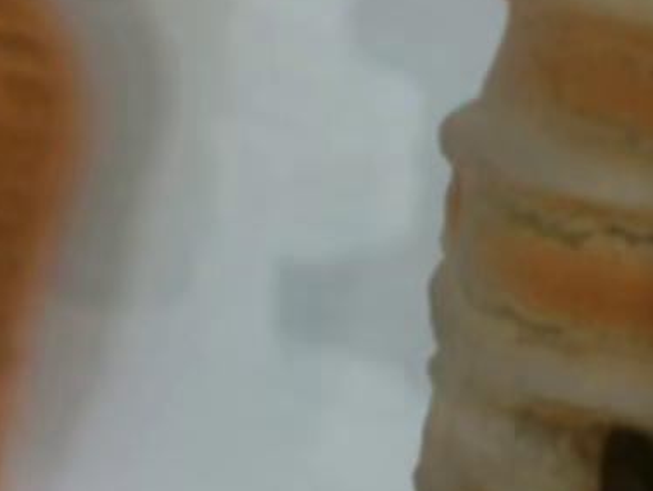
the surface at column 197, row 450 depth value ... 0.314 metres.
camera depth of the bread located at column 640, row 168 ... 0.116 metres.
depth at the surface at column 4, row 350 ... 0.305 metres.
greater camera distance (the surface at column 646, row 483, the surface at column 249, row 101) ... The surface at column 249, row 101.
